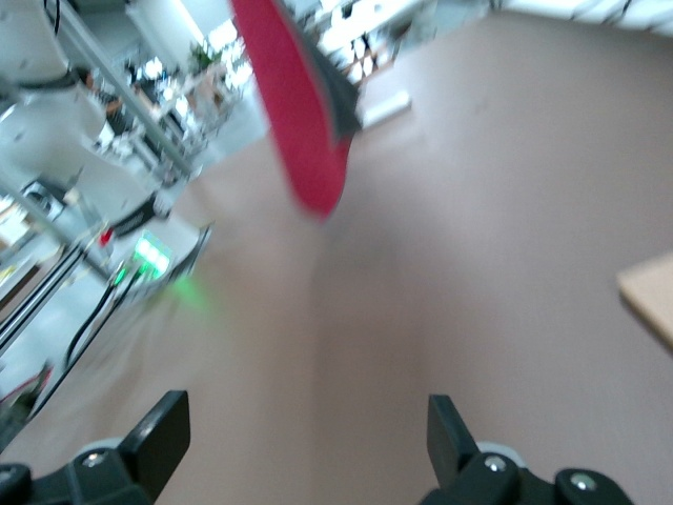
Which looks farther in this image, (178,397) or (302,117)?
(302,117)

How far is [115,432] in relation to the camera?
1.771 feet

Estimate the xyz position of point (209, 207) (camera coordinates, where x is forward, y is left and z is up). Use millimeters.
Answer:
(1104, 351, 126)

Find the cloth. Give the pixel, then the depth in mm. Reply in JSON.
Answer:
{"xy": [300, 117], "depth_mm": 355}

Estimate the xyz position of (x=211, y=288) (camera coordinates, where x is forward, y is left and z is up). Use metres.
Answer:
(0.724, 0.226, -0.062)

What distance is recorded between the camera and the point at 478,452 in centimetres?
11.4

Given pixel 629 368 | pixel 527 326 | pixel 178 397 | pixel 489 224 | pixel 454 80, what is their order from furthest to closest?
pixel 454 80 > pixel 489 224 > pixel 527 326 > pixel 629 368 > pixel 178 397

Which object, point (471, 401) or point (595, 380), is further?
point (471, 401)

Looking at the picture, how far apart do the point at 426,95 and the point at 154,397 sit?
0.831 meters

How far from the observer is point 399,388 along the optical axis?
1.248 feet

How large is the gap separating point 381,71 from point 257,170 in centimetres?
55.1

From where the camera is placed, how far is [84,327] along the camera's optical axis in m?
0.841

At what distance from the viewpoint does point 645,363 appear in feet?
0.969

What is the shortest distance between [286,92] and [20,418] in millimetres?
729

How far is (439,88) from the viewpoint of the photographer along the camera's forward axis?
3.079 ft

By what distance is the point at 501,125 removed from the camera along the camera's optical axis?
668 mm

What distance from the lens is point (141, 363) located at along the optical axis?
0.642 m

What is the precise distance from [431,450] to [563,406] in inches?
8.43
